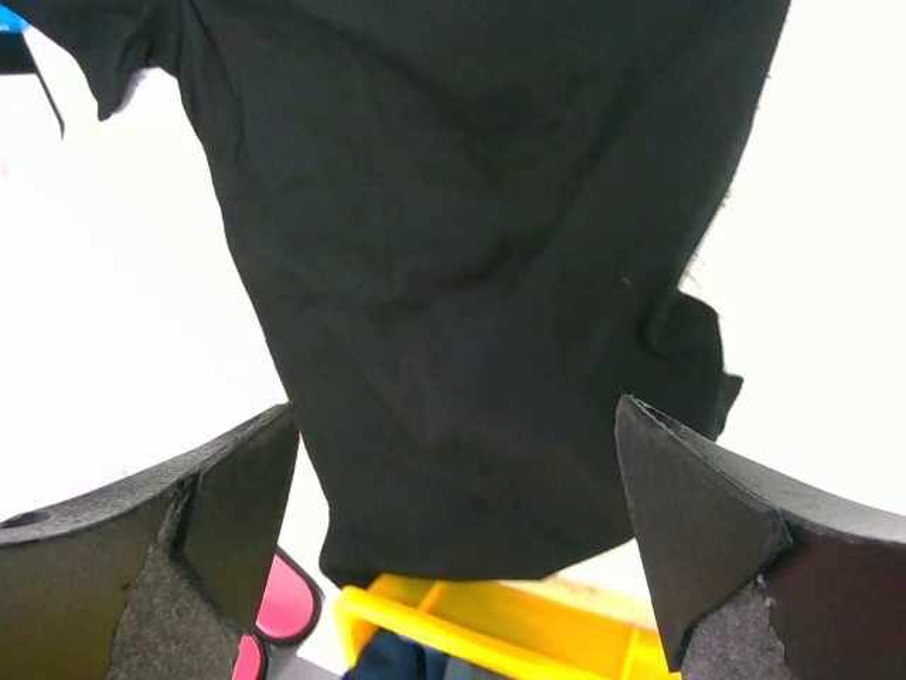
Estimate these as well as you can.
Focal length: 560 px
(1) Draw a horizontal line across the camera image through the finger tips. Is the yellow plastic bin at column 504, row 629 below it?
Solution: Yes
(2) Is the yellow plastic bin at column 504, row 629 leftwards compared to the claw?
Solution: No
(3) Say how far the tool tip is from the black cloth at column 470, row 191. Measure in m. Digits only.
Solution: 0.153
